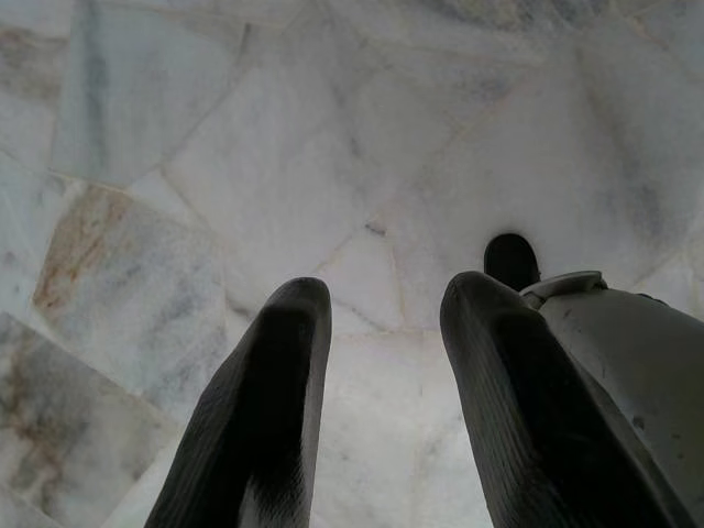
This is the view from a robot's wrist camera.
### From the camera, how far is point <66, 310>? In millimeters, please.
~773 mm

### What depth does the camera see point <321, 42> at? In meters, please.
~0.644 m

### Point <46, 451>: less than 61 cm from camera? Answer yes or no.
no

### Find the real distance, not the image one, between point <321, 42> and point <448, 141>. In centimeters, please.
~23.5 cm

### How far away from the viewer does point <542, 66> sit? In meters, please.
~0.590 m

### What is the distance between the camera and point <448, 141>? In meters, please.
~0.615 m

